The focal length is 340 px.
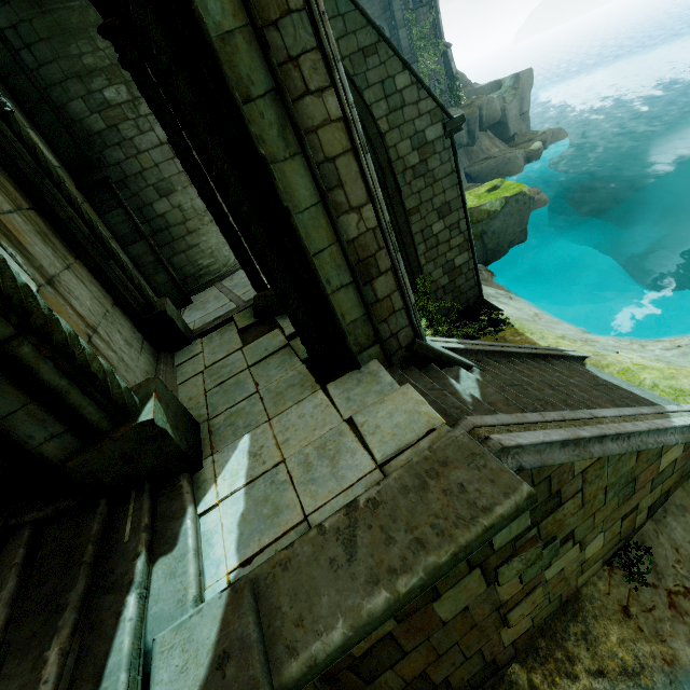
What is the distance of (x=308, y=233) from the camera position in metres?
3.74

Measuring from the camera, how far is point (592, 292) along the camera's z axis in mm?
13414

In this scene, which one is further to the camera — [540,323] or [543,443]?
[540,323]

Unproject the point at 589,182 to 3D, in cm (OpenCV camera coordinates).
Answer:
(2118, -1407, 2992)

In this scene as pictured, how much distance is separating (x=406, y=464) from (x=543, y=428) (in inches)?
66.3

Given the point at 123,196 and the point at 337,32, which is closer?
the point at 337,32

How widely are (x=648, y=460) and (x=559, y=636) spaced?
3173 mm

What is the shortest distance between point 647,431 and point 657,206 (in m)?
34.1

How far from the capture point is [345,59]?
6773 millimetres

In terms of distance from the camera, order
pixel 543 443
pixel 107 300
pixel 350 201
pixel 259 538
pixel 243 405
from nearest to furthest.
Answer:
1. pixel 259 538
2. pixel 543 443
3. pixel 350 201
4. pixel 243 405
5. pixel 107 300

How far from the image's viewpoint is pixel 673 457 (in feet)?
15.7

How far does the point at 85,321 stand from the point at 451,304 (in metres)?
8.70

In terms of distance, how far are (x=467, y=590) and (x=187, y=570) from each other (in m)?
2.86

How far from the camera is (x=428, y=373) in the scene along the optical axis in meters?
5.15

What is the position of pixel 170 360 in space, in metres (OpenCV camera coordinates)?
(-3.62, 0.32, 7.16)

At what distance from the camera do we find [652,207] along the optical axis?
28.0 meters

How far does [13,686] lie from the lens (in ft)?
7.98

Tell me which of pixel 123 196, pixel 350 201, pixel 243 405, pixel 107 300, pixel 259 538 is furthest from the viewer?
pixel 123 196

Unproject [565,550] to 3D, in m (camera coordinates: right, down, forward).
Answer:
(2.85, 2.65, 4.45)

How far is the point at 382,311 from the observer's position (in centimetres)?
458

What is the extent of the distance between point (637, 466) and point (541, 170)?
3056 centimetres

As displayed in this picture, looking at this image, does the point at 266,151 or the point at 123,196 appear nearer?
the point at 266,151

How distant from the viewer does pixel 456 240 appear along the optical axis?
9453 mm
